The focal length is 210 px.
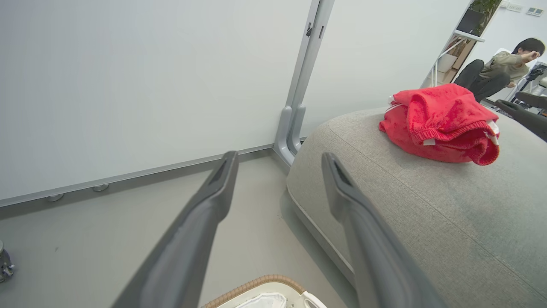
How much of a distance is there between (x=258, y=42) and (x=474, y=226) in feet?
1.883

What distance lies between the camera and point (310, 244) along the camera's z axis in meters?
0.584

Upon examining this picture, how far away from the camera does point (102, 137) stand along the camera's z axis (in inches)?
18.12

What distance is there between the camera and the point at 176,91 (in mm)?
496

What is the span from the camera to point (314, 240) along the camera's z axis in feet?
1.963

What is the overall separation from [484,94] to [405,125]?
2.594 meters

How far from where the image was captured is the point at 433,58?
111.4 cm

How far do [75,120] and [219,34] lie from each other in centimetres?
35.9

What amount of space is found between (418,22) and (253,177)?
3.093 ft

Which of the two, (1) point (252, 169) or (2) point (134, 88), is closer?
(2) point (134, 88)

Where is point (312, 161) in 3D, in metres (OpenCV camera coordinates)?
(0.089, 0.033, 0.480)

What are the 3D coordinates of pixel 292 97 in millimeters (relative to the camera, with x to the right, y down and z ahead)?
(67, -176, 728)

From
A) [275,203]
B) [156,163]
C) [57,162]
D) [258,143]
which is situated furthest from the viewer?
[258,143]

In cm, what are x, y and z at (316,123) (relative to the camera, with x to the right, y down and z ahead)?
(18.1, -10.2, 89.2)

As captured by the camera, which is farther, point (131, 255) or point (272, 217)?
point (272, 217)

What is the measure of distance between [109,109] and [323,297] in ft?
2.117

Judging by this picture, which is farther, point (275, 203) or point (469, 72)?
point (469, 72)

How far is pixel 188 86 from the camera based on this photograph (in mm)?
505

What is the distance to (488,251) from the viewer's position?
0.275 m

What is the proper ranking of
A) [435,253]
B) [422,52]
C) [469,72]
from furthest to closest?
[469,72]
[422,52]
[435,253]

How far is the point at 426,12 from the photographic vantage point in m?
0.840

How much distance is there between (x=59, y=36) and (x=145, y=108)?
19.2cm

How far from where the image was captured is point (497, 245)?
0.898ft
